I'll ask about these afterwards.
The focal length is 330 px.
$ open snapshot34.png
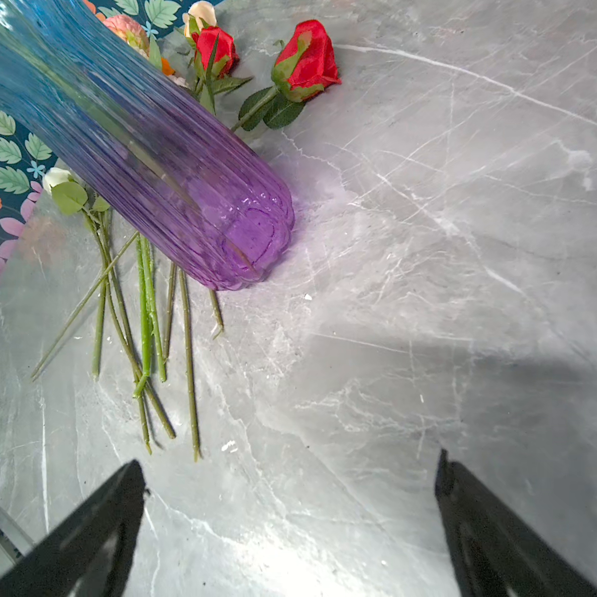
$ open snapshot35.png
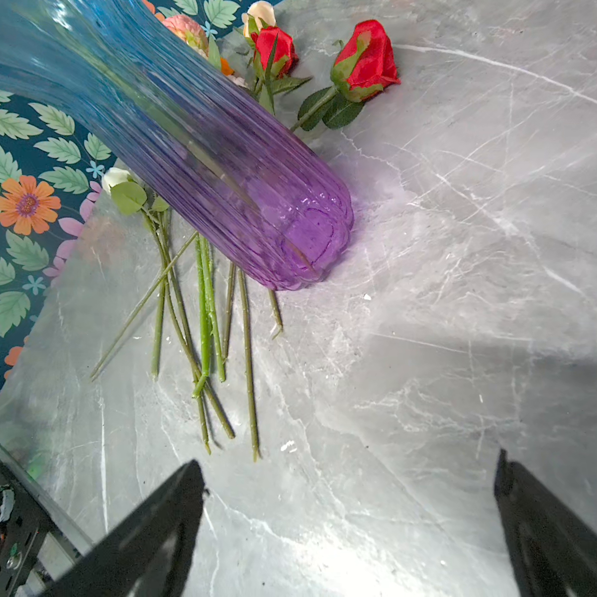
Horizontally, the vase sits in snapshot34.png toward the left.
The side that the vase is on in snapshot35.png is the left.
